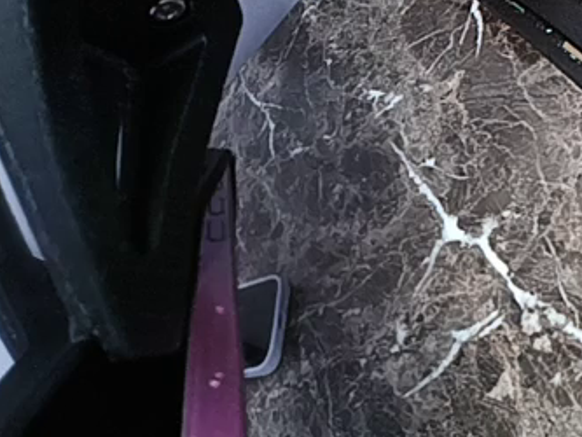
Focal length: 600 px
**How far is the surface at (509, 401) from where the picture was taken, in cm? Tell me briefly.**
The surface at (509, 401) sits 26.7 cm from the camera.

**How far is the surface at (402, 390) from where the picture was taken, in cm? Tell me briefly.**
The surface at (402, 390) sits 32.0 cm from the camera.

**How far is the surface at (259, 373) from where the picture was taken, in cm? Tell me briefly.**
The surface at (259, 373) sits 41.3 cm from the camera.

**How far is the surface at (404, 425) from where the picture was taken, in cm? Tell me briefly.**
The surface at (404, 425) sits 30.7 cm from the camera.

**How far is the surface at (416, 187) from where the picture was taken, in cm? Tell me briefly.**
The surface at (416, 187) sits 38.3 cm from the camera.

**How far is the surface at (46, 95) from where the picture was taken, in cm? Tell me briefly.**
The surface at (46, 95) sits 7.7 cm from the camera.

